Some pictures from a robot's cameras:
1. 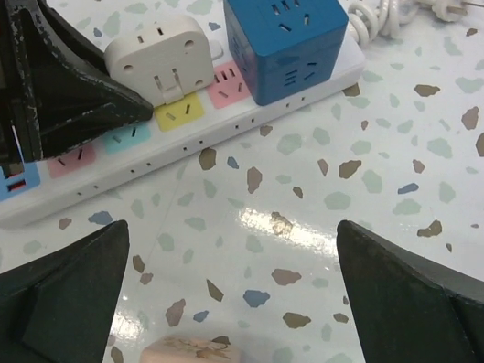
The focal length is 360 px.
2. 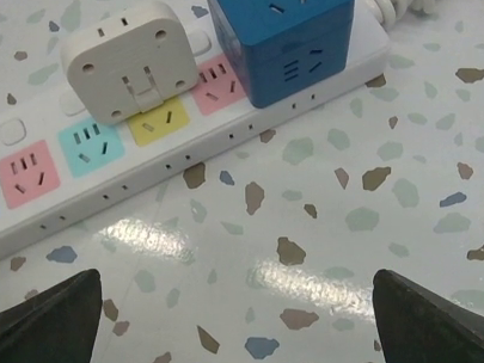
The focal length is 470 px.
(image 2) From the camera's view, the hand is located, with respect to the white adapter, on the right.
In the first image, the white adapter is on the left.
